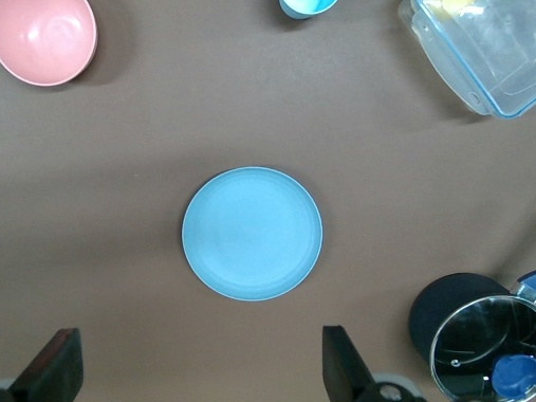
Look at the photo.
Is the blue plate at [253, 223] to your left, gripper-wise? No.
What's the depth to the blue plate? 0.598 m.
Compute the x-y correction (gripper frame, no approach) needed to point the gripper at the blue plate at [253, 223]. 0.047 m to the right; 0.049 m down.
